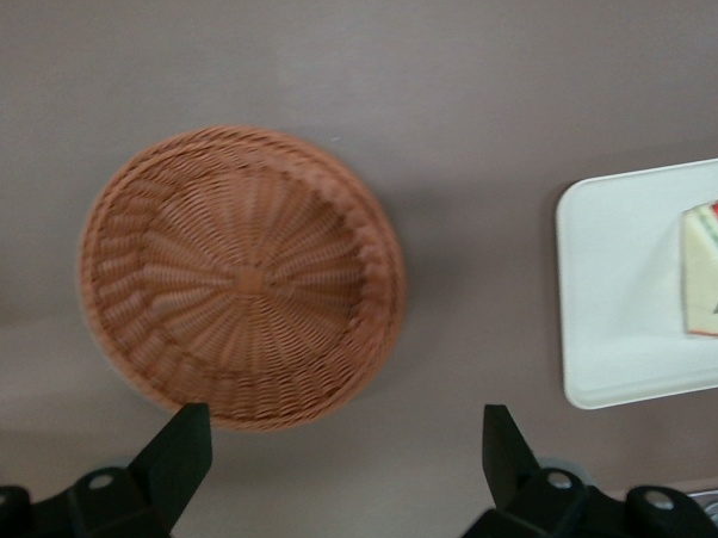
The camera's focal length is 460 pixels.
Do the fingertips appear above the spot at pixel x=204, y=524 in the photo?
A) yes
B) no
A
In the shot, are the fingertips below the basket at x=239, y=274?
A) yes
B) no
A
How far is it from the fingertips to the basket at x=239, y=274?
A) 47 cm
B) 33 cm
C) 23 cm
B
